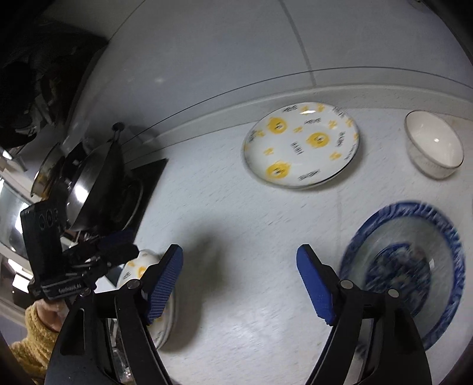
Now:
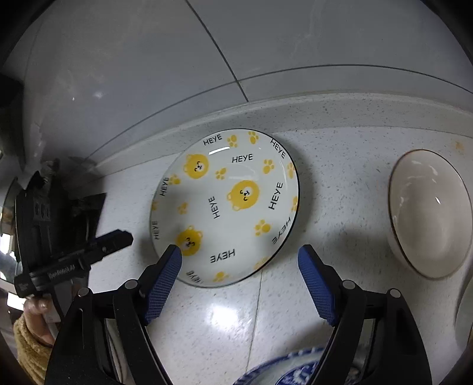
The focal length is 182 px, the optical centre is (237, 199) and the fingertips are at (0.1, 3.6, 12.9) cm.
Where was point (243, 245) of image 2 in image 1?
[323, 166]
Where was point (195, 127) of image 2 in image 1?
[273, 101]
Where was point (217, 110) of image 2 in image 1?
[291, 90]
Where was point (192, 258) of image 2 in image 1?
[283, 180]
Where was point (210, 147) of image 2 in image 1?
[288, 114]
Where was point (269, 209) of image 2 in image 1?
[337, 146]
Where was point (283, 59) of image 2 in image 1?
[339, 60]
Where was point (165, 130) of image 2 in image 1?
[245, 102]
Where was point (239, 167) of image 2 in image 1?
[311, 125]
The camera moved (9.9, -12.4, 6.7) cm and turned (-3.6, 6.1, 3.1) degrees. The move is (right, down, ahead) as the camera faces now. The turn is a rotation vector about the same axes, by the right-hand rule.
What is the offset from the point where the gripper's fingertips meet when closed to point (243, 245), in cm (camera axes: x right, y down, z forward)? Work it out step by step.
Match in image 1: (323, 166)
Lens distortion: small
Corrected for the turn = (323, 166) rotated by (3.6, -6.1, -3.1) degrees = (299, 152)
Shift in y = 152 − 245 = -93 px
Pixels from centre = 152 − 199 = -47 px
Depth = (focal length × move down − pixels from centre × move ahead) / shift = (182 × (-12.4) − (-47) × 6.7) / (-93) = (-2256.8 − (-314.9)) / (-93) = -1941.9 / (-93) = 20.9 cm
Right of the camera = (x − centre x) × depth / focal length = (243 − 237) × 20.9 / 182 = 0.7 cm
Down from the camera = (y − centre y) × depth / focal length = (245 − 199) × 20.9 / 182 = 5.3 cm
Offset = (right, down, depth) − fingertips = (0.7, 5.3, 20.9) − (0.1, 3.6, 12.9) = (0.6, 1.7, 8.0) cm
Between the fingers? no
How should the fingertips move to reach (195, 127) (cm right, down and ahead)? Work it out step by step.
Match in image 1: (273, 101)
Lens distortion: too large to triangulate
Estimated depth ≈ 27.0 cm
Right of the camera ≈ -6.6 cm
Down from the camera ≈ -11.5 cm
Offset = (right, down, depth) − fingertips = (-6.6, -11.5, 27.0) − (0.1, 3.6, 12.9) = (-6.7, -15.1, 14.1) cm
Between the fingers? no
